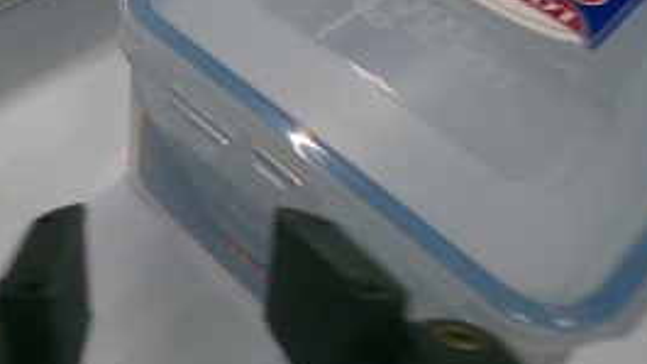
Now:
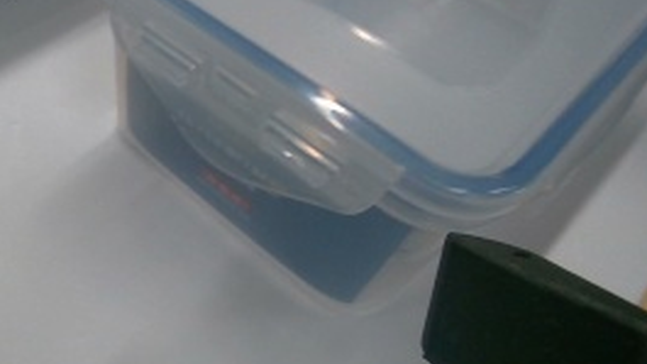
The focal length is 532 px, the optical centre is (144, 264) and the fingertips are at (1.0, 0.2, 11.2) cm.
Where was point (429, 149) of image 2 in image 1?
[493, 262]
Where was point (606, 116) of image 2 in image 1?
out of view
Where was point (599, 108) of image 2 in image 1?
out of view
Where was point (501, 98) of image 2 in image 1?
[575, 203]
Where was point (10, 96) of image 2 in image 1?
[9, 130]
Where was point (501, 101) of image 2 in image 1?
[575, 206]
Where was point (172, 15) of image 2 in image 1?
[203, 80]
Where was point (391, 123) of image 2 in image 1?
[451, 228]
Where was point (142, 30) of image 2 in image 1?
[167, 92]
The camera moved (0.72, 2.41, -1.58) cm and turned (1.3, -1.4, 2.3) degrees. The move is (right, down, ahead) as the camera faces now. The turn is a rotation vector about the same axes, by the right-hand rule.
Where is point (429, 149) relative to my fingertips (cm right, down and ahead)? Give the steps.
Match in image 1: (493, 262)
Lens distortion: small
With the camera's turn undone = (493, 262) rotated by (-1.3, 1.4, -2.3) degrees = (512, 260)
Parallax in y = 260 - 149 = 111 px
Pixels from centre = 260 - 264 = -4 px
Depth = (focal length × move down - pixels from centre × move ahead) / parallax = (532 × 2.41 - (-4) × (-1.58)) / 111 = (1282.12 - 6.32) / 111 = 1275.8 / 111 = 11.5 cm
Right of the camera = (x - centre x) × depth / focal length = (429 - 144) × 11.5 / 532 = 6.2 cm
Down from the camera = (y - centre y) × depth / focal length = (149 - 264) × 11.5 / 532 = -2.5 cm
From the fingertips = (right, down, depth) - fingertips = (6.2, -2.5, 11.5) - (1.0, 0.2, 11.2) = (5.2, -2.7, 0.3) cm
If I closed now, would that point be between the fingertips? no
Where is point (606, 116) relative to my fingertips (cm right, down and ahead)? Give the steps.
Match in image 1: out of view, so can't triangulate
Depth by eye ≈ 12.7 cm
Right of the camera ≈ 11.2 cm
Down from the camera ≈ -3.6 cm
From the fingertips = (right, down, depth) - fingertips = (11.2, -3.6, 12.7) - (1.0, 0.2, 11.2) = (10.2, -3.8, 1.5) cm
If I closed now, would that point be between the fingertips? no
